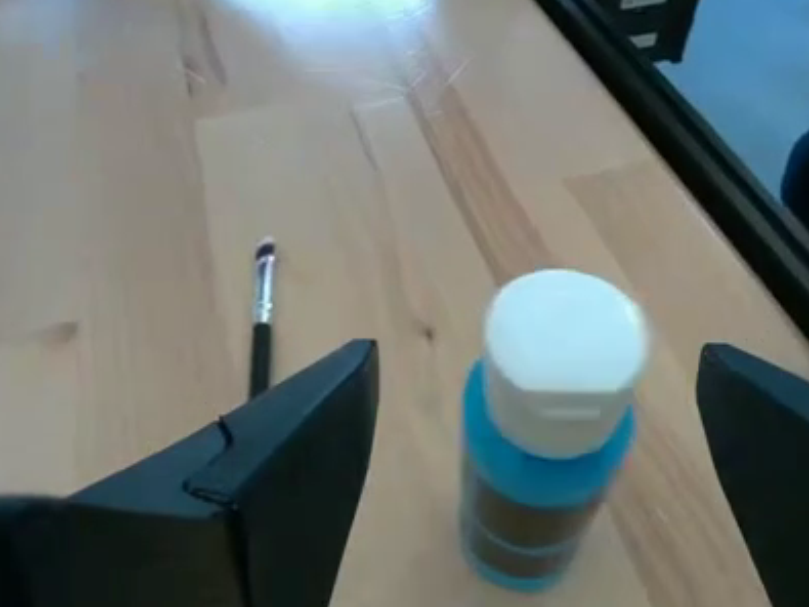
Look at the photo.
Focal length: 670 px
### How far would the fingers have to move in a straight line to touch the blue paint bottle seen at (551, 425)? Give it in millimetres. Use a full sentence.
Right now, the blue paint bottle seen at (551, 425) is 9 mm from the gripper tips.

